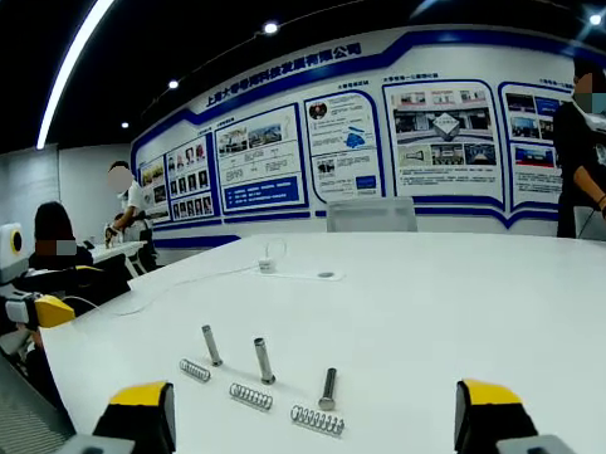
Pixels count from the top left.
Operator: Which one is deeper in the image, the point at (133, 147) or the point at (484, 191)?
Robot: the point at (133, 147)
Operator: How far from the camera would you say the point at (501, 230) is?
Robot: approximately 5.7 feet
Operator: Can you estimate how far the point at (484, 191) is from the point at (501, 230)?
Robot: approximately 1.2 feet
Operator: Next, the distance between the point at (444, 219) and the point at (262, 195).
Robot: approximately 6.0 feet
